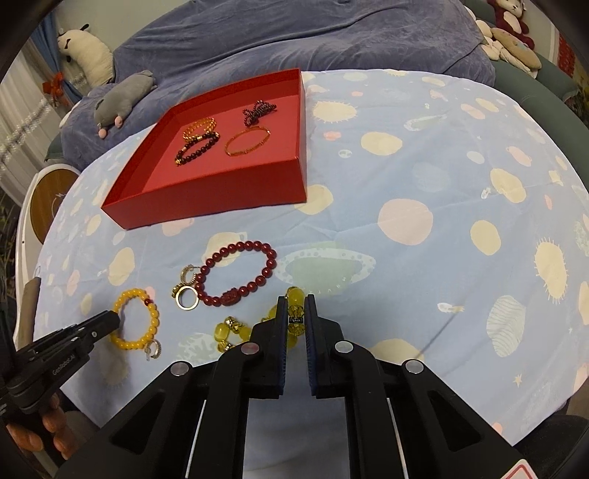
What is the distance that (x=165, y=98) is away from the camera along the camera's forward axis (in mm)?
710

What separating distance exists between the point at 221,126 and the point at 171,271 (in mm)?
240

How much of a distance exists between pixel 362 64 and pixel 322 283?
2.836ft

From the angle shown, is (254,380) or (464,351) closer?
(254,380)

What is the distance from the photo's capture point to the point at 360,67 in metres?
0.62

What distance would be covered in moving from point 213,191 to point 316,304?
0.12 meters

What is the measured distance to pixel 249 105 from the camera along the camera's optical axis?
1.053ft

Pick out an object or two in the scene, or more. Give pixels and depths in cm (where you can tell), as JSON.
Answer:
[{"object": "grey plush", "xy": [122, 99]}, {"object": "red box", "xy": [220, 192], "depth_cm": 18.4}, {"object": "dark red bead bracelet", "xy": [239, 248]}, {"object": "light blue patterned cloth", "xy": [441, 184], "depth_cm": 17.8}, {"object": "orange bead bracelet", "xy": [154, 316]}, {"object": "yellow crystal bracelet", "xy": [224, 329]}]

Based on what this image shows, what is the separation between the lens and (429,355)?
118 mm

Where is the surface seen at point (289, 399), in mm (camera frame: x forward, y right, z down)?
(124, -4, 97)

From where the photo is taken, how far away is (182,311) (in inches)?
6.68

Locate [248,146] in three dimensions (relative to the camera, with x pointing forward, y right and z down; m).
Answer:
(0.258, -0.058, -0.124)

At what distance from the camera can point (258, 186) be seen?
17.8 centimetres

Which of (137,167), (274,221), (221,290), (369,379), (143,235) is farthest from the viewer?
(137,167)

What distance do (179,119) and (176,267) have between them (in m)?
0.31

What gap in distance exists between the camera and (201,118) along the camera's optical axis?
1.108ft

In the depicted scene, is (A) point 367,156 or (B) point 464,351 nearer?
(B) point 464,351

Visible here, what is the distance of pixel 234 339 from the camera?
150mm
